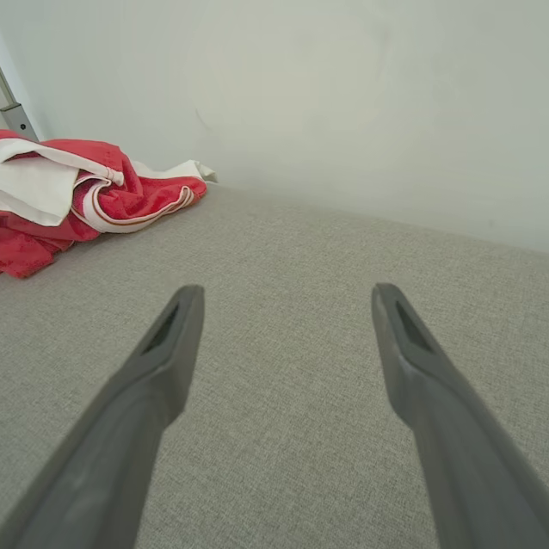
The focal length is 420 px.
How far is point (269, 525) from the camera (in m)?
0.188
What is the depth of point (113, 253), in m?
0.386
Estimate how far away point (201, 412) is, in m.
0.237
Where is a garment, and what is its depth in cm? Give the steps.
Position in the image: (28, 195)
Edge pixels: (24, 140), (45, 265)
Size in pixels = √((45 − 24)² + (265 − 140)²) = 127 px
Actual size ≈ 11.3 cm
Distance = focal length × actual size / size in pixels = 420 × 11.3 / 127 = 37.4 cm
